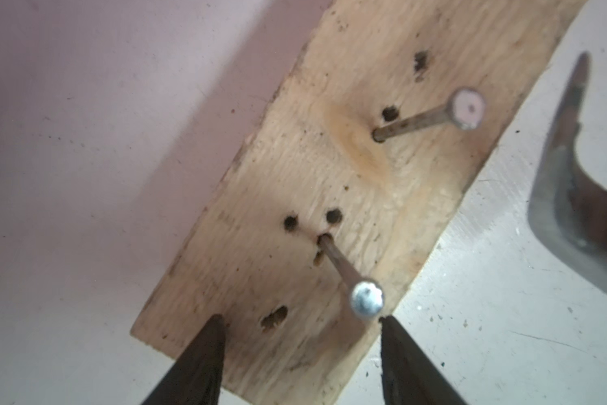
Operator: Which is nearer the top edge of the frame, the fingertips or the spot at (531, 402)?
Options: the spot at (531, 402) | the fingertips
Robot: the fingertips
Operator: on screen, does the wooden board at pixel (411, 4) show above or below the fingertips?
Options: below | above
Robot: above
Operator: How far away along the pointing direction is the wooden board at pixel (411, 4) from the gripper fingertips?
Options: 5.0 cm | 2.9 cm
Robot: 5.0 cm
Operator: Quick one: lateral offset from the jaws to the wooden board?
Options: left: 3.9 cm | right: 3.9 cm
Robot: right: 3.9 cm
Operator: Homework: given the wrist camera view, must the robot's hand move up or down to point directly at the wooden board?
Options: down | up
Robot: up
